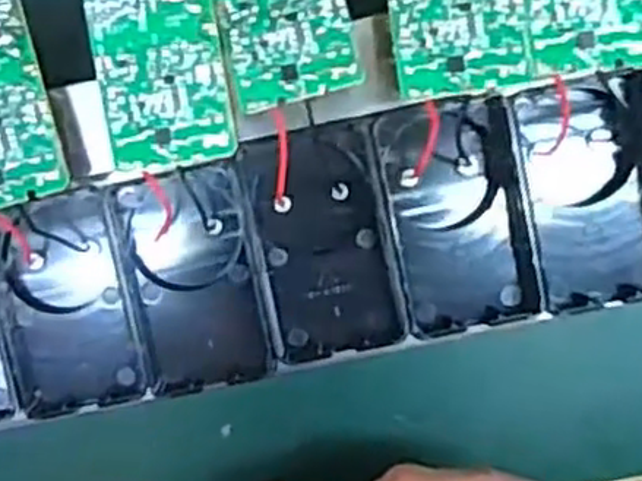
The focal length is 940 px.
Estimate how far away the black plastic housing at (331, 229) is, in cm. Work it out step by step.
Opposite edges: (299, 130), (345, 352)
Physical span: about 7.3 cm
Span in pixels = sqrt((345 - 299)^2 + (352 - 130)^2) = 227 px
Distance from the camera = focal length * physical span / span in pixels = 940 * 7.3 / 227 = 30.2 cm
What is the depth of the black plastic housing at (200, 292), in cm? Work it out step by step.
Opposite edges: (172, 172), (215, 385)
Physical span: about 7.1 cm
Span in pixels = sqrt((215 - 172)^2 + (385 - 172)^2) = 217 px
Distance from the camera = focal length * physical span / span in pixels = 940 * 7.1 / 217 = 30.8 cm
